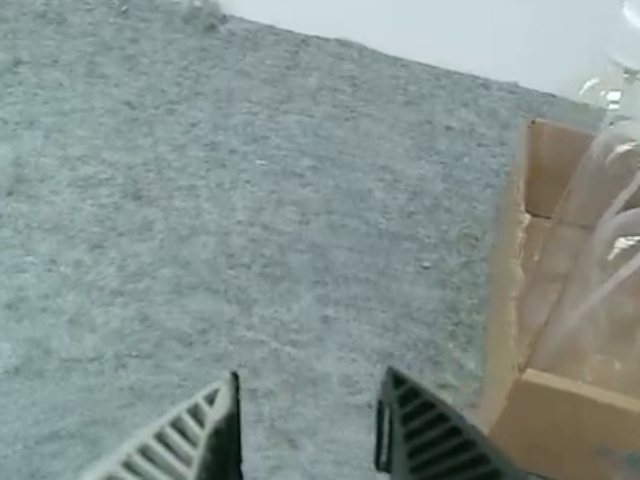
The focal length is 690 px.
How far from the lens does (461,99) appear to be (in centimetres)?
41.9

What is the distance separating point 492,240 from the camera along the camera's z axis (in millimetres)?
335

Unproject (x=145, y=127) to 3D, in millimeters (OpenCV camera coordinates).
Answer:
(-91, -58, 366)

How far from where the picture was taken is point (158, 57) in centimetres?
41.3

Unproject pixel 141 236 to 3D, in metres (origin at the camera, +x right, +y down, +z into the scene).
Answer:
(-0.080, -0.001, 0.311)

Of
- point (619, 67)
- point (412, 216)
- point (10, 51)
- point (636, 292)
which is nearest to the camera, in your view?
point (636, 292)

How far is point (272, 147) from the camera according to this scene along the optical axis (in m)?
0.365

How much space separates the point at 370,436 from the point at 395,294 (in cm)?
7.1

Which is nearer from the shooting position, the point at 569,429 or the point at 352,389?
the point at 569,429

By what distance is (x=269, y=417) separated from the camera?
252mm

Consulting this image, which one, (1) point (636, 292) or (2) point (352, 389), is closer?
(1) point (636, 292)

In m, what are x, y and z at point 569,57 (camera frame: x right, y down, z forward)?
(0.150, -0.109, 0.428)

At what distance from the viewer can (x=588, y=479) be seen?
23.9cm

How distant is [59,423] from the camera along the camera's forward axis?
0.794 feet

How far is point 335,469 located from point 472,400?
0.207 feet

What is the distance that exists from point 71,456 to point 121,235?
108mm

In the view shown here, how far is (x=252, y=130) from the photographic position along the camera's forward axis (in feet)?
1.226

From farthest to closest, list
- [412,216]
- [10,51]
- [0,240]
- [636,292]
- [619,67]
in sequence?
1. [10,51]
2. [412,216]
3. [0,240]
4. [619,67]
5. [636,292]

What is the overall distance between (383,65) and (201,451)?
1.195 feet

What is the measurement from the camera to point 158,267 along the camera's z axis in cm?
29.8

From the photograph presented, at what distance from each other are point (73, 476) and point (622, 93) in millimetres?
234

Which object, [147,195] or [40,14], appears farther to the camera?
[40,14]

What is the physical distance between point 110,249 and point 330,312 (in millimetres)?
100
